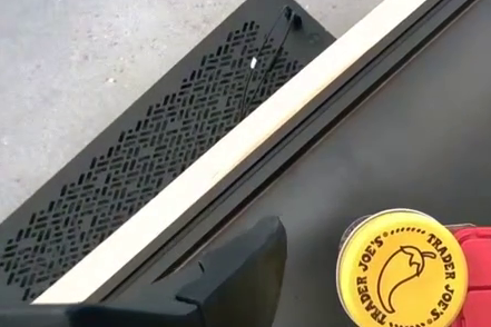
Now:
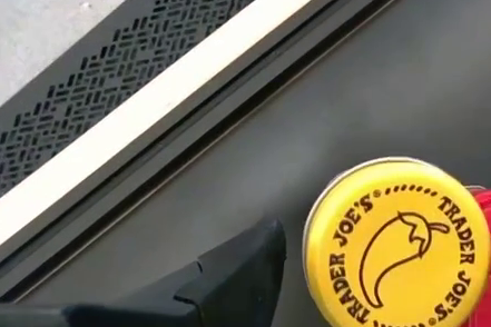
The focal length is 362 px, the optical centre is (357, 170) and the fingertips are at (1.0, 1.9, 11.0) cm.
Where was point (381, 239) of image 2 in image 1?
[390, 265]
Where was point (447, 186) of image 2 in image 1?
[432, 226]
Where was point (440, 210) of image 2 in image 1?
[428, 243]
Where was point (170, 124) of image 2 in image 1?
[222, 188]
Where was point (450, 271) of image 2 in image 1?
[439, 285]
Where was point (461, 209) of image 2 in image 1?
[443, 241]
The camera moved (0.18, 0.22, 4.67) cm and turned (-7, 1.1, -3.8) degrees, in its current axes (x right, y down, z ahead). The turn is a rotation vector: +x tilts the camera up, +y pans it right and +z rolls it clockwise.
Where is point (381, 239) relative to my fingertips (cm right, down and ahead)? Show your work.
In image 1: (390, 265)
Lens distortion: small
Without the rotation = (390, 265) rotated by (7, -1.1, 3.8) degrees = (378, 221)
Parallax in y = 221 − 239 = -18 px
Pixels from centre = 221 − 170 = 51 px
Depth = (focal length × move down − pixels from centre × move ahead) ÷ parallax = (362 × 0.22 − 51 × 4.67) ÷ (-18) = (79.64 − 238.17) ÷ (-18) = -158.53 ÷ (-18) = 8.8 cm
Right of the camera = (x − centre x) × depth ÷ focal length = (381 − 357) × 8.8 ÷ 362 = 0.6 cm
Down from the camera = (y − centre y) × depth ÷ focal length = (239 − 170) × 8.8 ÷ 362 = 1.7 cm
Offset = (right, down, depth) − fingertips = (0.6, 1.7, 8.8) − (1.0, 1.9, 11.0) = (-0.4, -0.2, -2.2) cm
Between the fingers? yes
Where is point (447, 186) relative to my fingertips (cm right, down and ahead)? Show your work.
In image 1: (432, 226)
Lens distortion: small
Without the rotation = (432, 226) rotated by (7, -1.1, 3.8) degrees = (422, 186)
Parallax in x = 422 − 447 = -25 px
Pixels from centre = 422 − 357 = 65 px
Depth = (focal length × move right − pixels from centre × move ahead) ÷ parallax = (362 × 0.18 − 65 × 4.67) ÷ (-25) = (65.16 − 303.55) ÷ (-25) = -238.39 ÷ (-25) = 9.5 cm
Right of the camera = (x − centre x) × depth ÷ focal length = (447 − 357) × 9.5 ÷ 362 = 2.4 cm
Down from the camera = (y − centre y) × depth ÷ focal length = (186 − 170) × 9.5 ÷ 362 = 0.4 cm
Offset = (right, down, depth) − fingertips = (2.4, 0.4, 9.5) − (1.0, 1.9, 11.0) = (1.4, -1.5, -1.5) cm
Between the fingers? no
